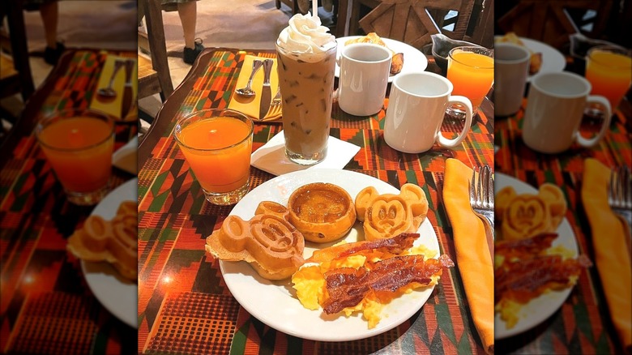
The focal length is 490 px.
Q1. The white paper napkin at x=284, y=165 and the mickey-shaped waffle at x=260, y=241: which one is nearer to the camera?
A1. The mickey-shaped waffle, it seems.

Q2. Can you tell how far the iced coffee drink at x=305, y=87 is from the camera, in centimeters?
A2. Somewhere near 65.1 cm.

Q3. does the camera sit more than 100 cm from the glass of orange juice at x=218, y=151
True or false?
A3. False

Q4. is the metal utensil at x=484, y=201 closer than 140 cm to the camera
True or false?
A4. True

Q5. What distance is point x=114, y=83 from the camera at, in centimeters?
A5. 26.9 cm, roughly.

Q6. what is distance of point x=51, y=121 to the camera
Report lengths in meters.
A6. It's about 0.256 m away.

